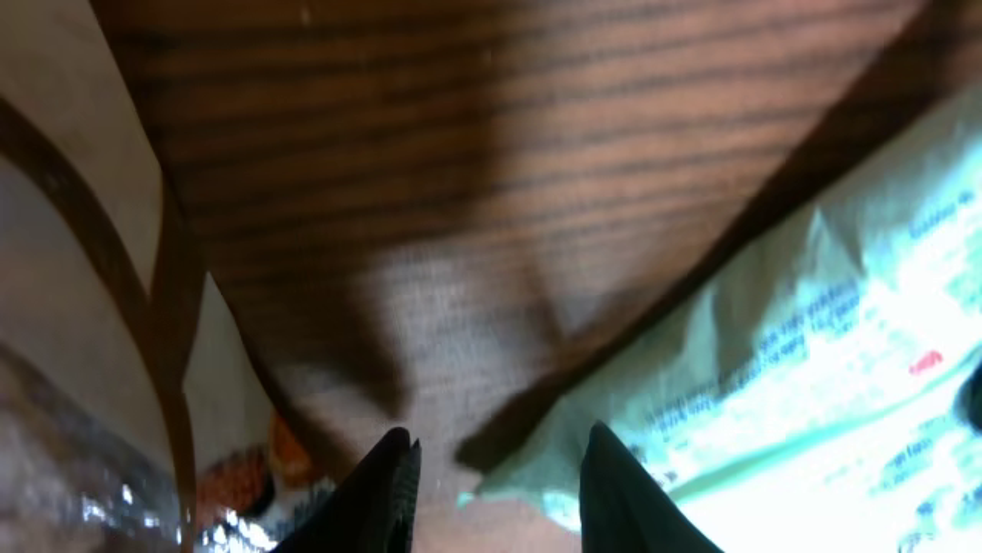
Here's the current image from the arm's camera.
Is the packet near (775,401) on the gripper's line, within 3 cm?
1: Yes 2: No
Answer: 2
